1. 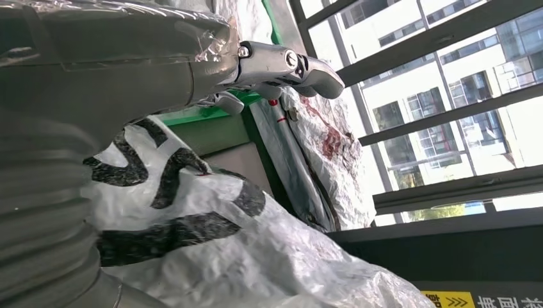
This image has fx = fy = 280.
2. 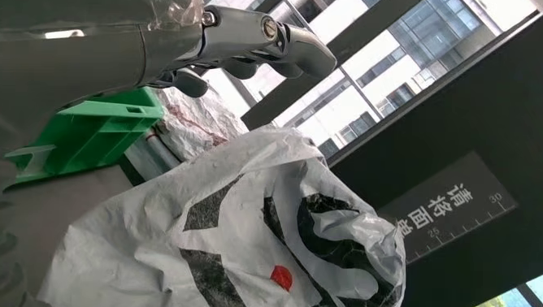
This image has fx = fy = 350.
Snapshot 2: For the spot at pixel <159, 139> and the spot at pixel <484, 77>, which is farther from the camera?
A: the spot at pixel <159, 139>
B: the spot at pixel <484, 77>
A
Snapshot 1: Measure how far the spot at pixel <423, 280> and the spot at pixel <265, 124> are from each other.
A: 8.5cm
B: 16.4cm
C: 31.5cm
C
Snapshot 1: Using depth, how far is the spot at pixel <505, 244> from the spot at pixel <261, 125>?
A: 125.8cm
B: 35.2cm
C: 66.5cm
B
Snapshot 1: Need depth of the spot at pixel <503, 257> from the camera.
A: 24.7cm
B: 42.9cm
A
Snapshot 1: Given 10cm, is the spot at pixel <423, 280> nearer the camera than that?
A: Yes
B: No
B
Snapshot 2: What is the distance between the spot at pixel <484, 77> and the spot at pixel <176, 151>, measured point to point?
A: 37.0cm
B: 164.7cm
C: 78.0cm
A
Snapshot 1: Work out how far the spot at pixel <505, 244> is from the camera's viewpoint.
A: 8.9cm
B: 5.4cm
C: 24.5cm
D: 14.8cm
C
